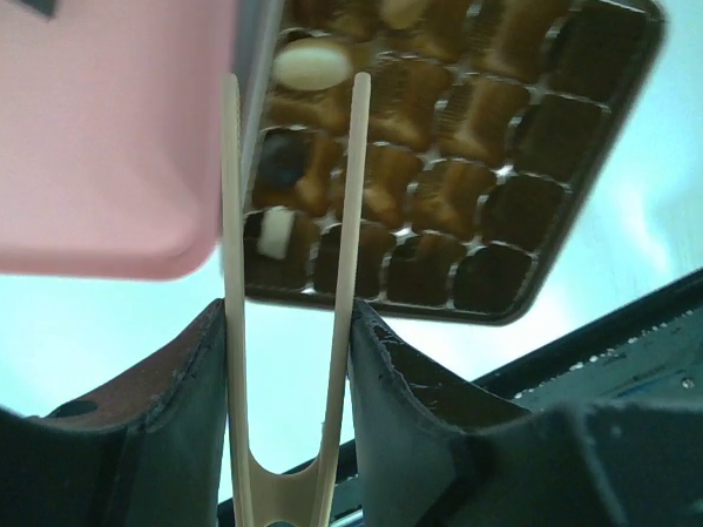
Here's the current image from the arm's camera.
In camera coordinates, the pink tray seen at (29, 153) has a depth of 265 mm.
The approach depth from the fingertips to the tin seen at (606, 59) is about 136 mm.
Measured sideways from the fingers, the position of the tin seen at (606, 59) is 149 mm right.
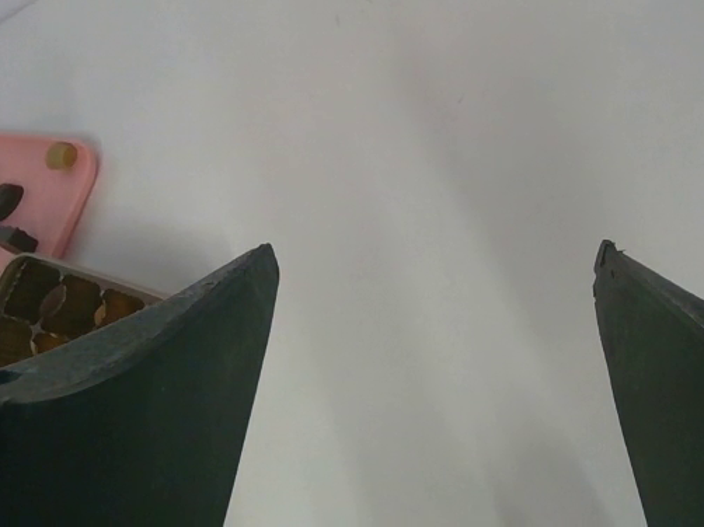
In camera coordinates, the tin seen at (51, 303) has a depth of 430 mm.
Measured sideways from the fingers, the position of the tin seen at (51, 303) is 277 mm left.
